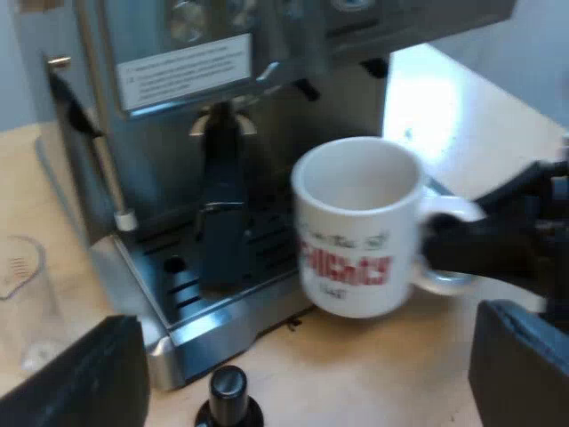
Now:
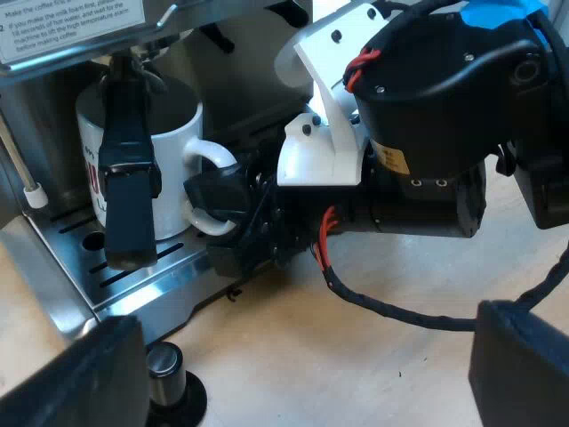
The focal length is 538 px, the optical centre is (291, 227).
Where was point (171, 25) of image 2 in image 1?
[271, 79]
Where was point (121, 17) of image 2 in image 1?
[228, 72]
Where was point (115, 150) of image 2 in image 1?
[212, 190]
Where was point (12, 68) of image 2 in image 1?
[133, 113]
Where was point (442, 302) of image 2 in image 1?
hidden
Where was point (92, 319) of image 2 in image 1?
[166, 338]
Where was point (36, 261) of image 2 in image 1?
[120, 278]
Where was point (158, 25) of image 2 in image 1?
[259, 79]
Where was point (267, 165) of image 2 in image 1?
moved
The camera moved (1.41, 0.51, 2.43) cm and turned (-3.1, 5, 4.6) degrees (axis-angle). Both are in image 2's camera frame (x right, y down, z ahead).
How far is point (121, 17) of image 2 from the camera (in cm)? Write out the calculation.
In image 1: (228, 72)
Lens distortion: small
Without the rotation = (228, 72) rotated by (3.1, -5, -4.6) degrees = (164, 45)
Shift in x = 164 - 121 = 43 px
Pixels from centre = 164 - 291 = -127 px
Depth = (focal length × move right - pixels from centre × move ahead) / shift = (538 × 1.41 - (-127) × 2.43) / 43 = (758.58 - (-308.61)) / 43 = 1067.19 / 43 = 24.8 cm
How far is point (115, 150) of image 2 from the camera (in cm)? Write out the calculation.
In image 1: (212, 190)
Lens distortion: small
Without the rotation = (212, 190) rotated by (3.1, -5, -4.6) degrees = (159, 168)
Shift in x = 159 - 115 = 44 px
Pixels from centre = 159 - 291 = -132 px
Depth = (focal length × move right - pixels from centre × move ahead) / shift = (538 × 1.41 - (-132) × 2.43) / 44 = (758.58 - (-320.76)) / 44 = 1079.34 / 44 = 24.5 cm
